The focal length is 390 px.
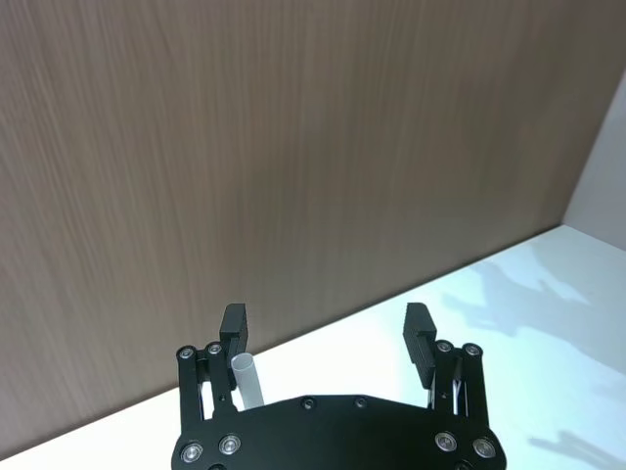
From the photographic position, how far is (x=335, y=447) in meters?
0.108

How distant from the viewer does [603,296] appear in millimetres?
546

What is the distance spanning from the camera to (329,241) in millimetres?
403

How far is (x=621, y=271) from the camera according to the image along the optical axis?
597 millimetres

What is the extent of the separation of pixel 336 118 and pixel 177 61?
5.55 inches

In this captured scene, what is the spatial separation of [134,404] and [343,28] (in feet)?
1.262

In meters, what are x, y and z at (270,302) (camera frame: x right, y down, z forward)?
(-0.043, 0.067, 0.400)

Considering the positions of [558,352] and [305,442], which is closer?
[305,442]

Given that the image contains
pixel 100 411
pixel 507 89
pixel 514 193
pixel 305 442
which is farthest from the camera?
pixel 514 193

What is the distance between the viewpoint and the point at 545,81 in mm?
480

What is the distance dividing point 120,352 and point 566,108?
0.627m

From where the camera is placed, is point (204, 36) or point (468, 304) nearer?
point (204, 36)

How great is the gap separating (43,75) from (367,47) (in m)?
0.233

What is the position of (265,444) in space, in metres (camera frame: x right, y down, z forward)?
(-0.013, 0.058, 0.107)

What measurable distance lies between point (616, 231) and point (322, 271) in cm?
55.7

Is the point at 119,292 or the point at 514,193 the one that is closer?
the point at 119,292

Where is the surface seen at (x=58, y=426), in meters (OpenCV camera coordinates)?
(-0.221, 0.165, 0.331)

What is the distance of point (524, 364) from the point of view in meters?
0.429

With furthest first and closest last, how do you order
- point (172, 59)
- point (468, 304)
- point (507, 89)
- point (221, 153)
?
point (468, 304) → point (507, 89) → point (221, 153) → point (172, 59)

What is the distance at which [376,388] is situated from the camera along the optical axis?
37.8 centimetres

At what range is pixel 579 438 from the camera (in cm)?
35.8

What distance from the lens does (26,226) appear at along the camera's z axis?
0.245m

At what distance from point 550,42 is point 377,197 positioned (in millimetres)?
283
